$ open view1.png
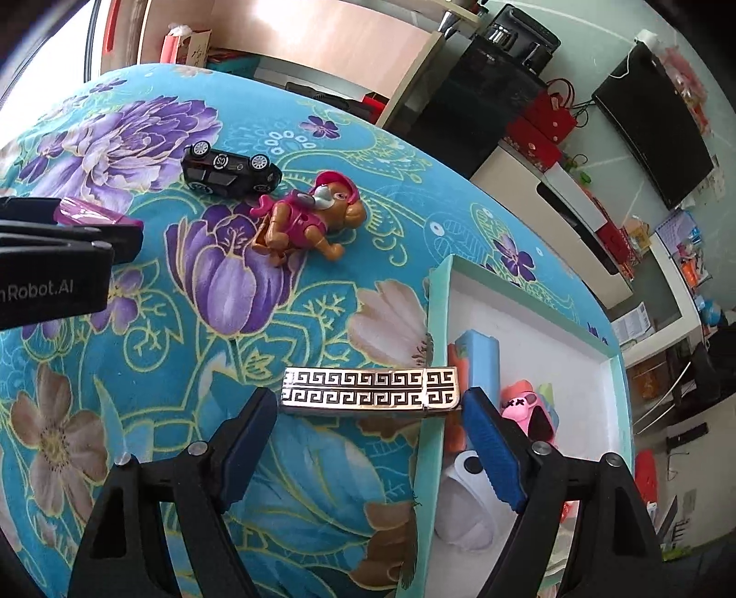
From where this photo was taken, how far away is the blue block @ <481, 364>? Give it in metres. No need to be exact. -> 0.14 metres.
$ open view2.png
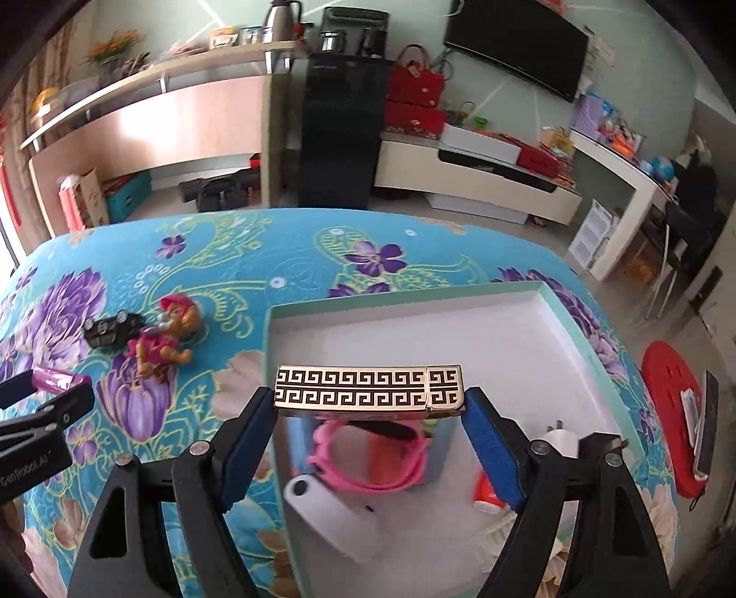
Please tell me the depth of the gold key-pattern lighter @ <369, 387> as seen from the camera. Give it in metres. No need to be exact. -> 0.11 metres.
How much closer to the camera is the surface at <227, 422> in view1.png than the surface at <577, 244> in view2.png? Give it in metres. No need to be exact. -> 1.25 metres.
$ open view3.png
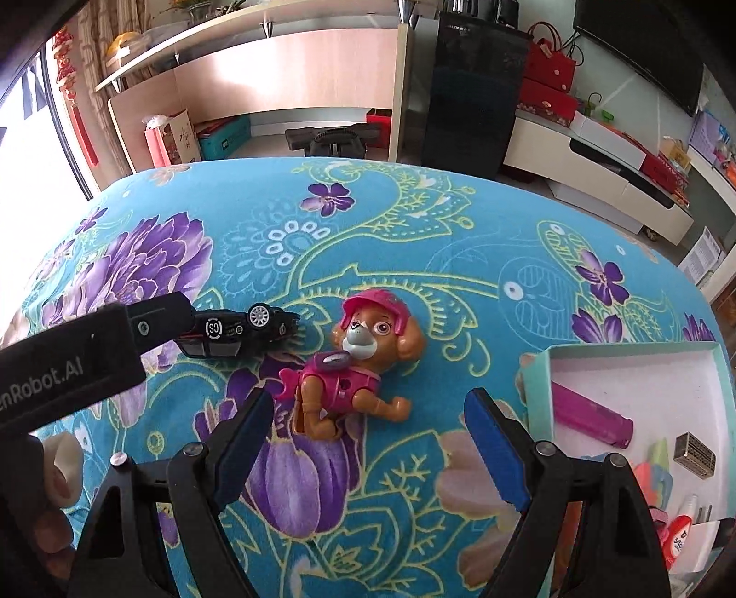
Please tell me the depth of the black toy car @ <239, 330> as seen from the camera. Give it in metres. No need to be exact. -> 0.13 metres.
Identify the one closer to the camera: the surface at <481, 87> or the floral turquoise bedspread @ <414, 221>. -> The floral turquoise bedspread @ <414, 221>.
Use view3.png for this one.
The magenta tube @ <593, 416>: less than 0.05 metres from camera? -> No.
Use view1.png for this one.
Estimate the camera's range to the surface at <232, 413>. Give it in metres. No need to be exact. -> 0.11 metres.
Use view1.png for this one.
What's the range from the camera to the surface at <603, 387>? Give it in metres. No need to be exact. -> 0.26 metres.
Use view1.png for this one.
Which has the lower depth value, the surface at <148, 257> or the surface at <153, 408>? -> The surface at <153, 408>.
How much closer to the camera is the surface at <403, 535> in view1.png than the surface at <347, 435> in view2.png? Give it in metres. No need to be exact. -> 0.06 metres.
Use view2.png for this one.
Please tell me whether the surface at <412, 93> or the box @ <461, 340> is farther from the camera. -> The surface at <412, 93>.
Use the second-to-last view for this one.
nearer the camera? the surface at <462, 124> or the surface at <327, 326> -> The surface at <327, 326>.
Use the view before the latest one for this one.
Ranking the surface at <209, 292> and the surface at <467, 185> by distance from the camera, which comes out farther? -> The surface at <467, 185>.
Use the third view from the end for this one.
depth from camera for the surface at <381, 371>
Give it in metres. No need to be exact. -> 0.12 metres.
